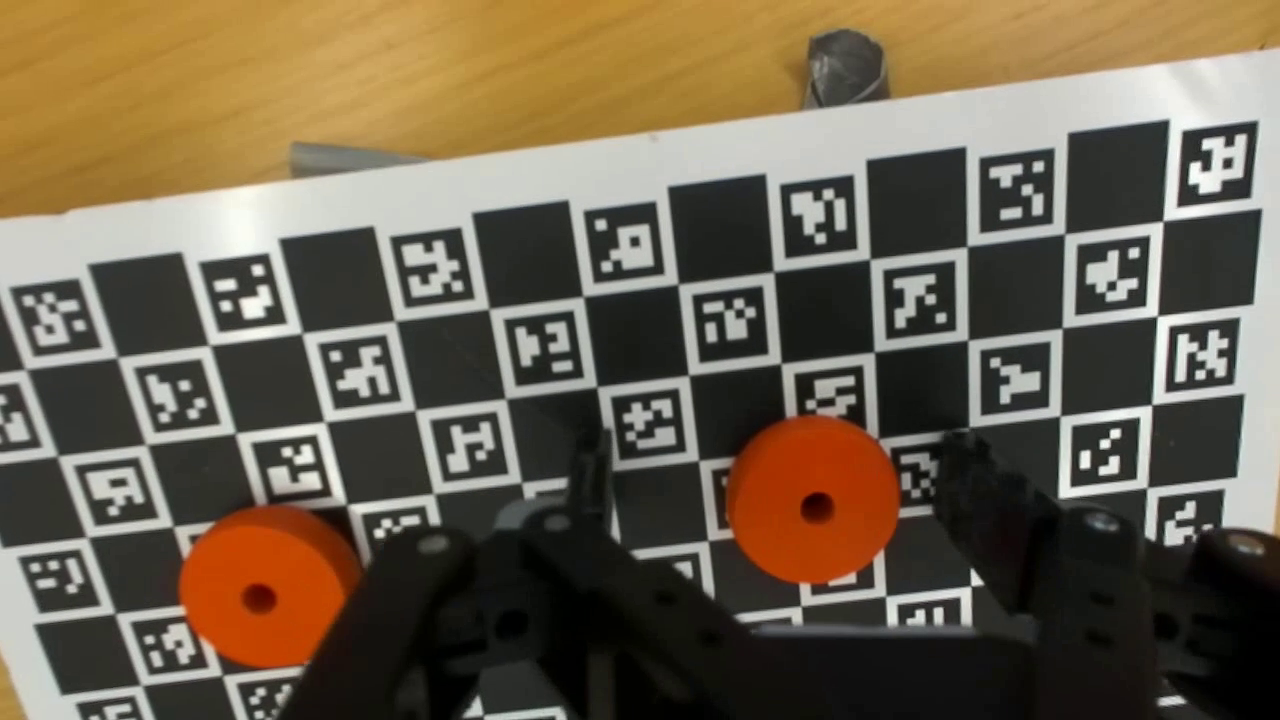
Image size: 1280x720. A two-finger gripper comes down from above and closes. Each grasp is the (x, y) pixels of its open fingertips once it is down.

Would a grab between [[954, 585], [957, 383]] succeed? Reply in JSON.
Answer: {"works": false, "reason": "misses"}

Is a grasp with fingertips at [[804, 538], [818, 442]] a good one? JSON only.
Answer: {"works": false, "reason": "too_narrow"}

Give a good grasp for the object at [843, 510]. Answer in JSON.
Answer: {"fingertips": [[688, 547], [930, 432]]}

